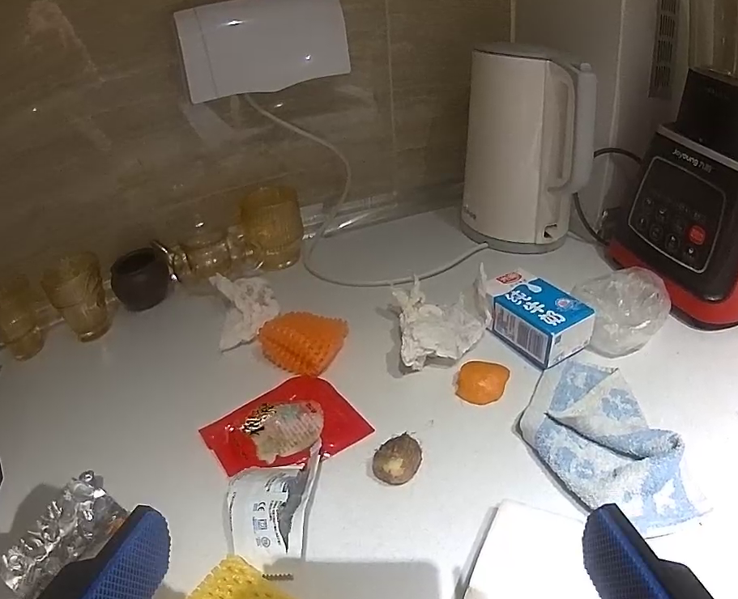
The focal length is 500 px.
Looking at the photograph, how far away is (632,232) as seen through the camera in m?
0.539

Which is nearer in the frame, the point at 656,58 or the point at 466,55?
the point at 656,58

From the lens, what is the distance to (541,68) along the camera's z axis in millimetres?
487

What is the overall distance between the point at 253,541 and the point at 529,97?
1.674 ft

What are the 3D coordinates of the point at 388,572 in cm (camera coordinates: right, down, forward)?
(1.2, 17.5, 28.8)

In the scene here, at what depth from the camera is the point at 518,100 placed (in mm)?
519

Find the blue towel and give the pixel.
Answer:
[607,448]

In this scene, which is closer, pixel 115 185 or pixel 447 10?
pixel 115 185

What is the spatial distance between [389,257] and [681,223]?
1.154 ft

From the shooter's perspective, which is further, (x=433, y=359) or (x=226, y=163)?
(x=226, y=163)

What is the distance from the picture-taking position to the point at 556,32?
577 millimetres

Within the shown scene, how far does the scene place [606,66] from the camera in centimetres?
52.5

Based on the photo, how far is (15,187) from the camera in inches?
18.62

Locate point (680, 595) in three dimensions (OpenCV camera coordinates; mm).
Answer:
(54, 49, 62)

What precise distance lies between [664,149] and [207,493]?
576mm

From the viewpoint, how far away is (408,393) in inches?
16.69

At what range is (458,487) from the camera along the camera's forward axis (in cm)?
34.1

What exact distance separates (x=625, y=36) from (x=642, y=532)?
21.37 inches
